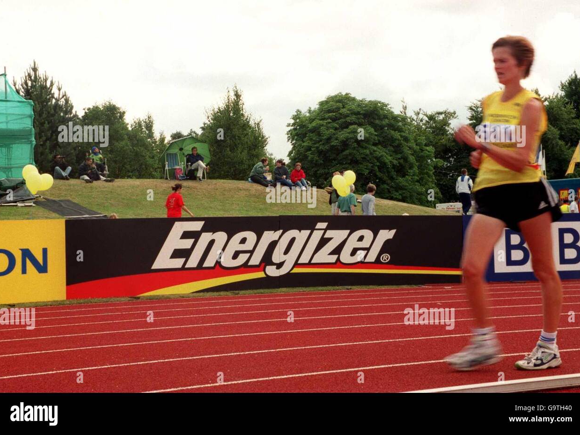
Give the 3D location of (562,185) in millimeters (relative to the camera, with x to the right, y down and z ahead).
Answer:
(17288, -2046, 41594)

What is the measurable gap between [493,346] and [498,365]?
57 centimetres

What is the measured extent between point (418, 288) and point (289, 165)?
45804mm

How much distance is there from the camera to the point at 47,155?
57538 millimetres

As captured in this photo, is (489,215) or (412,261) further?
(412,261)

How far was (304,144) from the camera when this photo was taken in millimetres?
56435

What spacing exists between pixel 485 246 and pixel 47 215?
66.3ft

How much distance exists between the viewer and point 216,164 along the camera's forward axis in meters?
47.9

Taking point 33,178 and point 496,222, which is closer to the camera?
point 496,222

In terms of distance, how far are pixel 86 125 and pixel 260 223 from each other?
6453cm

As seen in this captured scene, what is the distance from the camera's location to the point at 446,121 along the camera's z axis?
78.5m

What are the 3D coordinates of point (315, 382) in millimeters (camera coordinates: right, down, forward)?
(189, 1208, 4816)

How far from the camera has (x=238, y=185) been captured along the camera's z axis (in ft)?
99.7

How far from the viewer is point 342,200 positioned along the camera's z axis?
674 inches

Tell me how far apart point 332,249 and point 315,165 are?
42423mm

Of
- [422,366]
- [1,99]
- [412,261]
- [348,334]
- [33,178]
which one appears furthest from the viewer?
[1,99]

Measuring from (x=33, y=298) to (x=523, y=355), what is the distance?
883cm

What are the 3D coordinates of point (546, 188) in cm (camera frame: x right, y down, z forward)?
(170, -20, 436)

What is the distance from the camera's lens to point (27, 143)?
936 inches

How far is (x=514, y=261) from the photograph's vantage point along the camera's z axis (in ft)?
47.3

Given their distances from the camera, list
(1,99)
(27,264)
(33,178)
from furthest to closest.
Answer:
(1,99) → (33,178) → (27,264)

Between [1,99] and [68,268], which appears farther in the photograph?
[1,99]

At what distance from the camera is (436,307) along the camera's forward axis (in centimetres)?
1036
